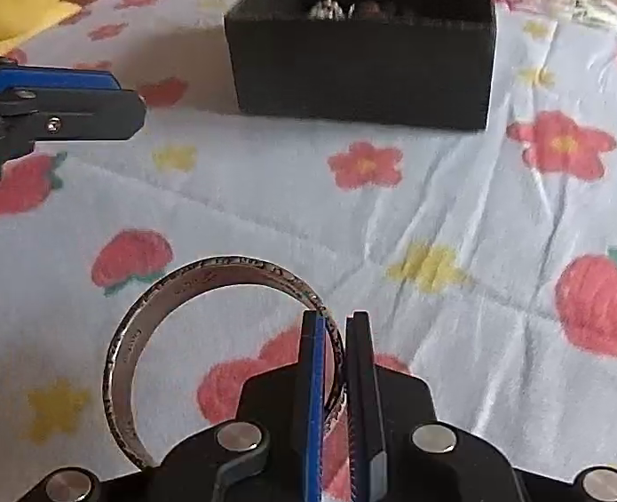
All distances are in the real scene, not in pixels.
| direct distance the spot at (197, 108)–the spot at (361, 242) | 13.8 centimeters. |
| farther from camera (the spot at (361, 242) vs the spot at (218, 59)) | The spot at (218, 59). |
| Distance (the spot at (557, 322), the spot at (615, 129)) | 13.5 centimeters. |
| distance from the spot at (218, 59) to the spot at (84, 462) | 26.2 centimeters. |
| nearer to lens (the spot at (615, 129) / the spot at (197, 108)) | The spot at (615, 129). |
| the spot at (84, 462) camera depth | 15.4 centimeters. |
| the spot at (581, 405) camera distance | 15.1 centimeters. |
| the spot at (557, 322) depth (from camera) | 17.4 centimeters. |
